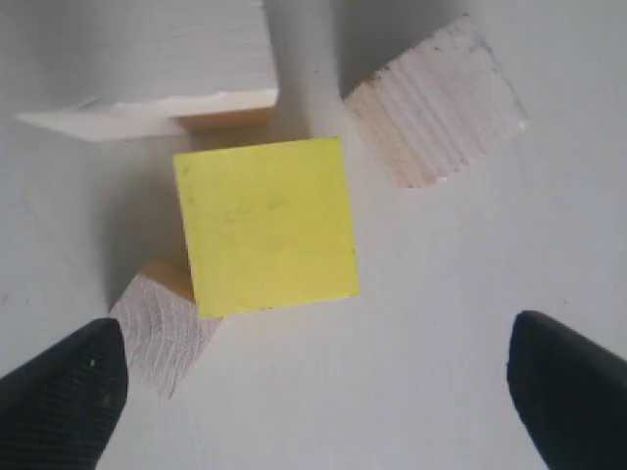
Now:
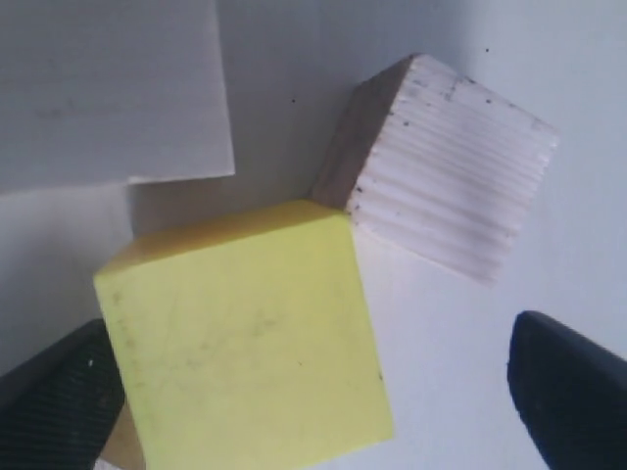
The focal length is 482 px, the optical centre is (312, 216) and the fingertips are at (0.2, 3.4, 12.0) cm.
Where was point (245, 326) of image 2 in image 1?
[264, 202]
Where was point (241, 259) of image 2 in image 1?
[266, 158]
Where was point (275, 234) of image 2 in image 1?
[290, 142]
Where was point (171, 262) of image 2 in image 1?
[221, 153]
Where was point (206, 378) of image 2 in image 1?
[236, 231]
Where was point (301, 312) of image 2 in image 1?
[304, 196]
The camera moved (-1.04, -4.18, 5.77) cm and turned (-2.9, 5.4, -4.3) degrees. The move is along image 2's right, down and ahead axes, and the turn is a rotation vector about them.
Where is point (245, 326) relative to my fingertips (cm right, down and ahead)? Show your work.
In image 1: (264, 202)
Lens distortion: small
Without the rotation = (264, 202) rotated by (2.9, -5.4, 4.3) degrees = (220, 172)
Parallax in y = 172 − 326 = -154 px
Pixels from centre = 172 − 216 = -44 px
Depth = (focal length × move down − pixels from centre × move ahead) ÷ parallax = (482 × (-4.18) − (-44) × 5.77) ÷ (-154) = (-2014.76 − (-253.88)) ÷ (-154) = -1760.88 ÷ (-154) = 11.4 cm
Right of the camera = (x − centre x) × depth ÷ focal length = (245 − 312) × 11.4 ÷ 482 = -1.6 cm
Down from the camera = (y − centre y) × depth ÷ focal length = (326 − 216) × 11.4 ÷ 482 = 2.6 cm
Offset = (right, down, depth) − fingertips = (-1.6, 2.6, 11.4) − (0.2, 3.4, 12.0) = (-1.8, -0.8, -0.6) cm
If I closed now, would that point be between the fingertips? yes
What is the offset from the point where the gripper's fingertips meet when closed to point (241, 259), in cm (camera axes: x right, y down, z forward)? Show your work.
In image 1: (266, 158)
Lens distortion: small
Without the rotation = (266, 158) rotated by (2.9, -5.4, 4.3) degrees = (225, 127)
Parallax in y = 127 − 259 = -132 px
Pixels from centre = 127 − 216 = -89 px
Depth = (focal length × move down − pixels from centre × move ahead) ÷ parallax = (482 × (-4.18) − (-89) × 5.77) ÷ (-132) = (-2014.76 − (-513.53)) ÷ (-132) = -1501.23 ÷ (-132) = 11.4 cm
Right of the camera = (x − centre x) × depth ÷ focal length = (241 − 312) × 11.4 ÷ 482 = -1.7 cm
Down from the camera = (y − centre y) × depth ÷ focal length = (259 − 216) × 11.4 ÷ 482 = 1.0 cm
Offset = (right, down, depth) − fingertips = (-1.7, 1.0, 11.4) − (0.2, 3.4, 12.0) = (-1.9, -2.4, -0.6) cm
If I closed now, would that point be between the fingertips? no
